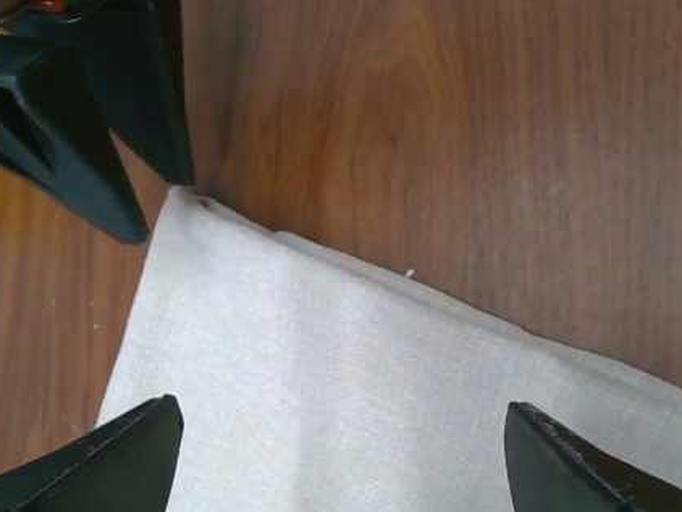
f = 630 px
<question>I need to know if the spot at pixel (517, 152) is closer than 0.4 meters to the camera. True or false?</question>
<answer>True</answer>
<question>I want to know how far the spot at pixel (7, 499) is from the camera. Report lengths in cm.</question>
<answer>It's roughly 8.6 centimeters from the lens.</answer>
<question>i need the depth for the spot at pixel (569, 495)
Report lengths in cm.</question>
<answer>It's 9.7 centimeters away.</answer>
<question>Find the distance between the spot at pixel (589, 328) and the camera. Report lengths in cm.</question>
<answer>The camera is 19.7 centimeters from the spot at pixel (589, 328).</answer>
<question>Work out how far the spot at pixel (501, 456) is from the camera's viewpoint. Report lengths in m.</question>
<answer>Maybe 0.198 meters.</answer>
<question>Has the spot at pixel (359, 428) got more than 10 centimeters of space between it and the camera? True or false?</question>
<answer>True</answer>
